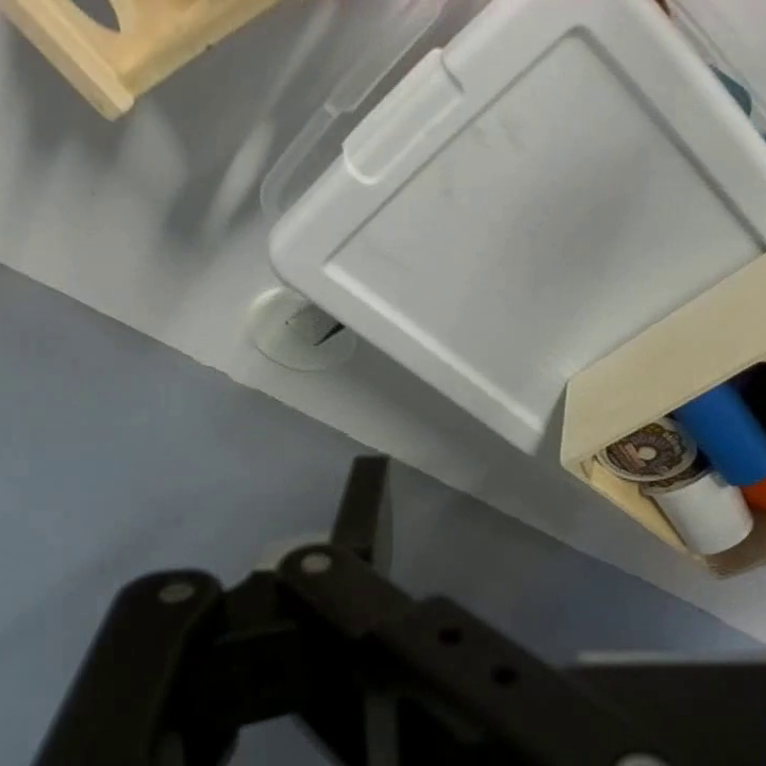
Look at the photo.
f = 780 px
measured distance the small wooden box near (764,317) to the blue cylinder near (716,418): 5.2 centimeters
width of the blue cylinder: 2.8 centimeters
